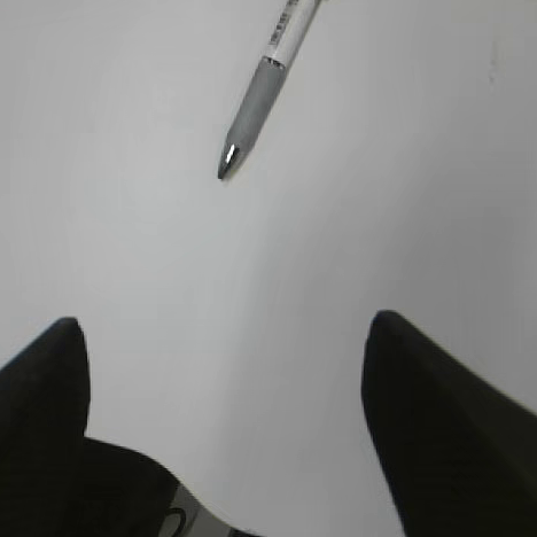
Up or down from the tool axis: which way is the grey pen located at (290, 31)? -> Shift up.
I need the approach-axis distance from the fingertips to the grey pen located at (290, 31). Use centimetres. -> 15.5 cm in the pointing direction.
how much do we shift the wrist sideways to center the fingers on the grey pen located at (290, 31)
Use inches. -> Maybe 1.2 in to the right.
